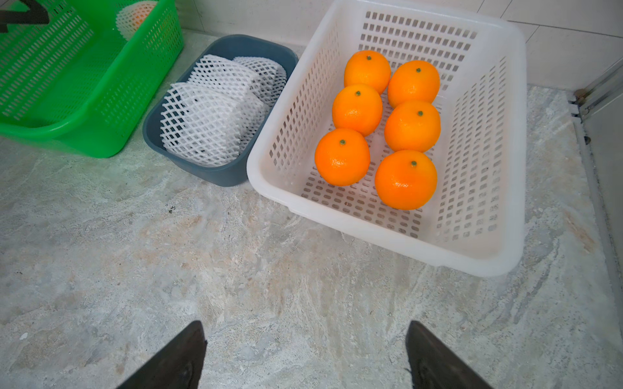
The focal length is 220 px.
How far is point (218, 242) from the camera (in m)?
0.31
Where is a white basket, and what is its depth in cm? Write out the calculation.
Pixel: (464, 232)
Opposite edges: (279, 97), (525, 156)
Apparent span = √((525 - 279)² + (156 - 97)²) = 253 px
Actual span ≈ 26.7 cm
Depth = focal length × actual span / apparent span = 220 × 26.7 / 253 = 23.2 cm
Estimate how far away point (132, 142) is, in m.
0.39
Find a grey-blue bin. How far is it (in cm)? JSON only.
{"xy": [232, 46], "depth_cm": 38.3}
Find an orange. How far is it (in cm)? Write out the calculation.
Pixel: (405, 180)
Opposite edges: (406, 150), (406, 209)
Apparent span = 209 - 150 = 59 px
Actual span ≈ 7.2 cm
Depth = focal length × actual span / apparent span = 220 × 7.2 / 59 = 26.8 cm
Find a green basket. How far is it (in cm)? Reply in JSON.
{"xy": [81, 80], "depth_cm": 45.5}
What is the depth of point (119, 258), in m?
0.31
